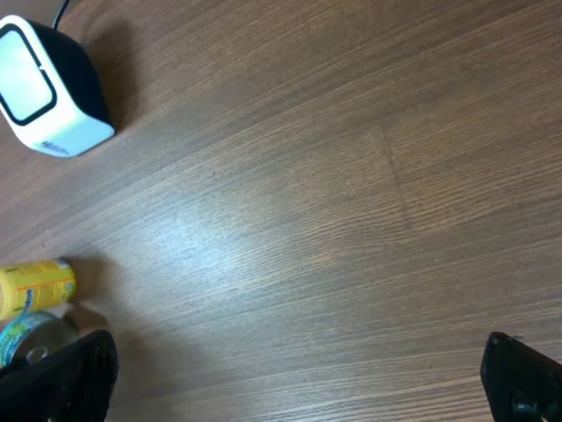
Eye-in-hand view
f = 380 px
### to point at the scanner @ [40, 87] how must the gripper move in left right and up down
In cm, please.
26.1 cm left and 2.7 cm up.

### Along the approach axis only, how far from the fingertips to the scanner @ [40, 87]? In cm, please.
31.9 cm.

